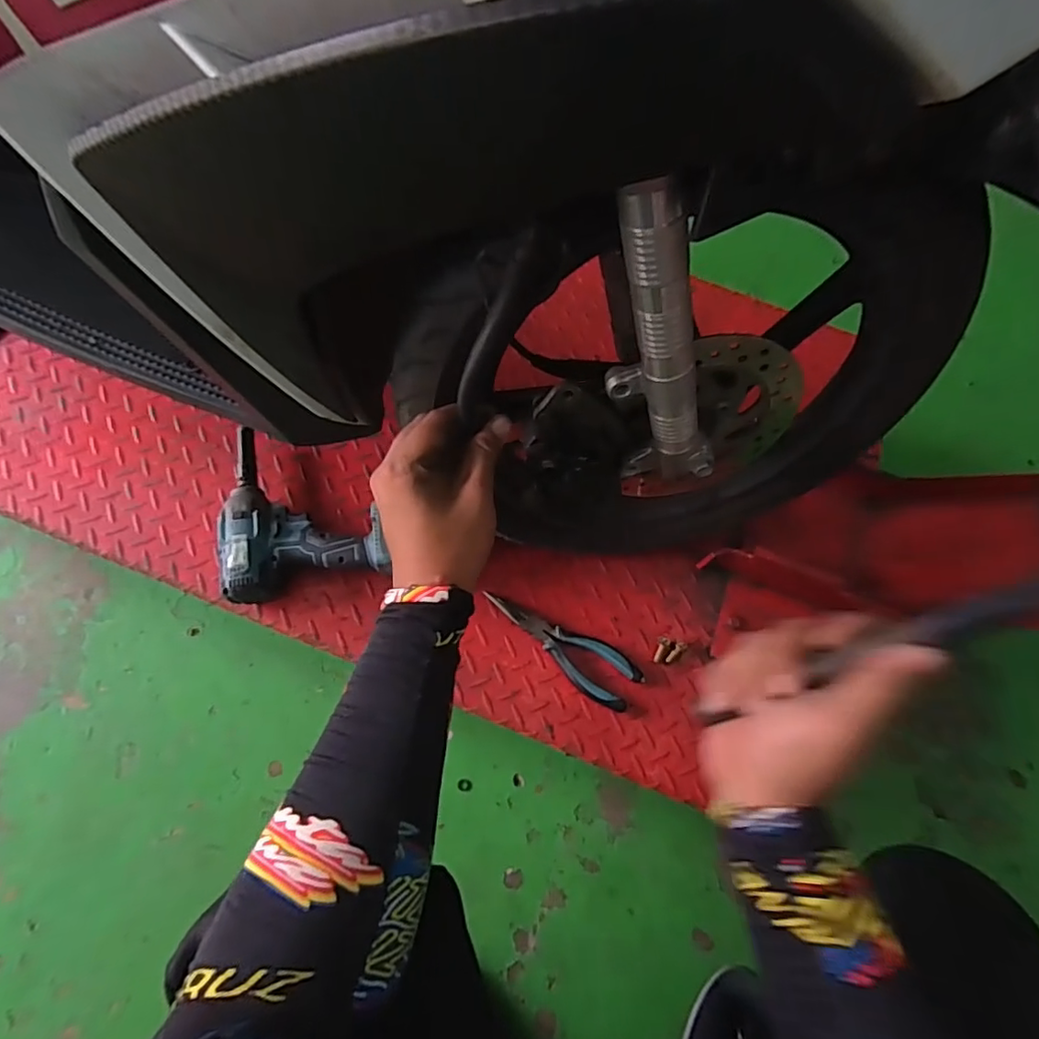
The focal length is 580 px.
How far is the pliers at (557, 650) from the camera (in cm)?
63.6
